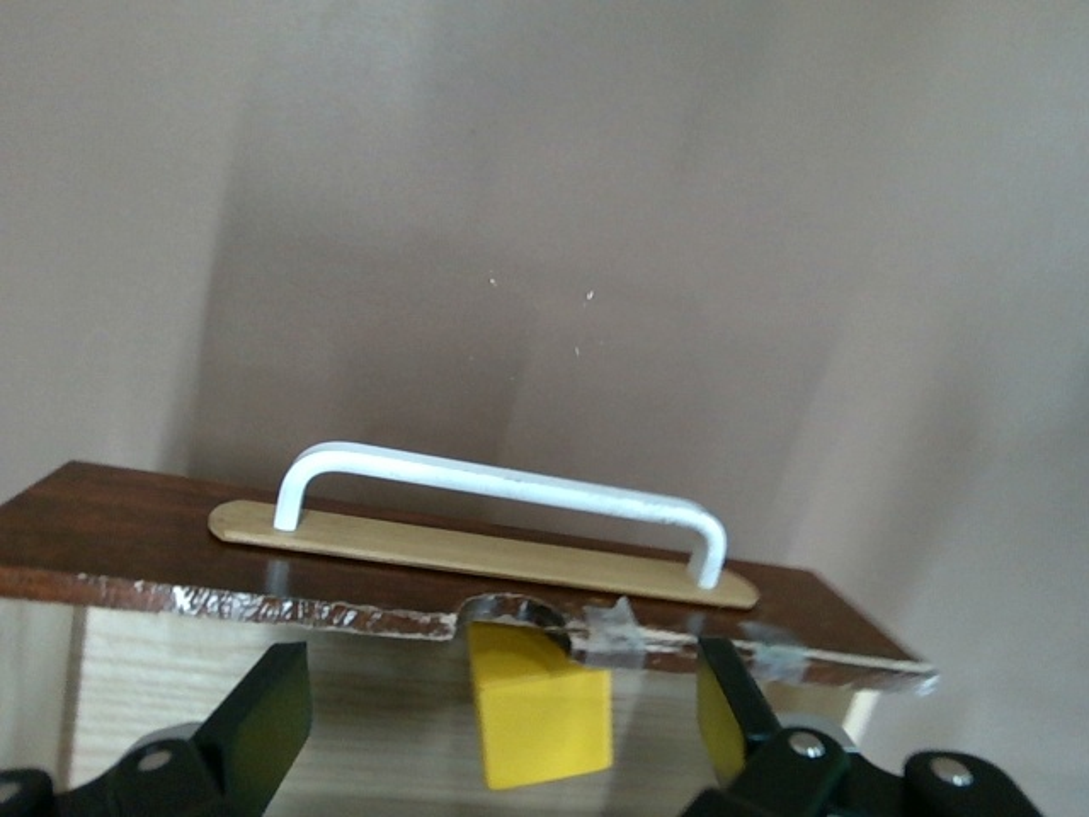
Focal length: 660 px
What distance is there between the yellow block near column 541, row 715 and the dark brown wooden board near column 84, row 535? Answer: 6 inches
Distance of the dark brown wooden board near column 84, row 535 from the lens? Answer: 8 inches
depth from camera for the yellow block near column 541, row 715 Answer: 9 inches
